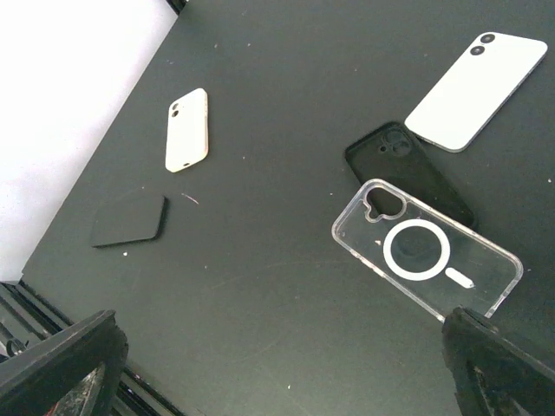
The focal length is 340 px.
1. From the camera's view, to sweep the phone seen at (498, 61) away from the gripper, do you sweep to the left? Return JSON.
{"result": "no"}
2. For someone standing behind the camera and looking the same way, is the phone to their left or right? Return JSON.
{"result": "right"}
3. Which side edge of the image, right or left, would the case seen at (434, 259) reach first if pushed sideways along the shortest route out? Return JSON.
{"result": "right"}
